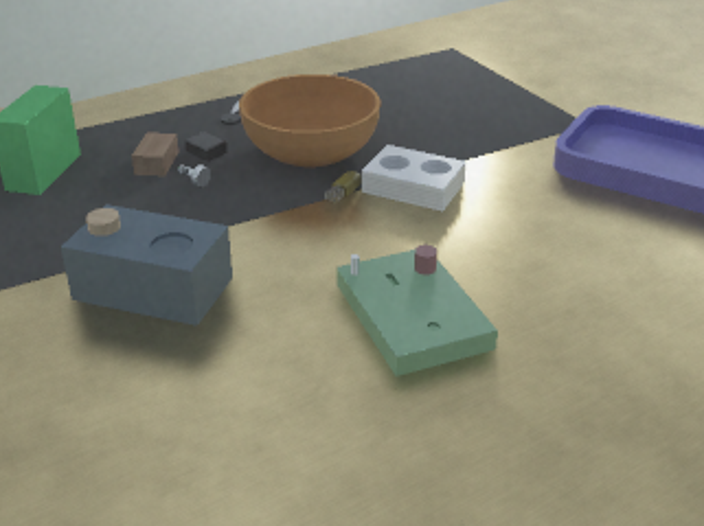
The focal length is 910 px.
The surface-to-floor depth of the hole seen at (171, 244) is 0.4 centimetres.
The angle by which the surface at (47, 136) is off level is 90°.
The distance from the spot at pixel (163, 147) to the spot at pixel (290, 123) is 13.4 centimetres.
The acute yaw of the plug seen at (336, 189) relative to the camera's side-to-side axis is 60°.
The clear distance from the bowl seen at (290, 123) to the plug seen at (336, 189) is 1.7 centimetres.
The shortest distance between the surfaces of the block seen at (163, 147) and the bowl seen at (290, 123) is 6.7 centimetres.
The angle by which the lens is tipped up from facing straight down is 56°.
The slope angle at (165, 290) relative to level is 90°.
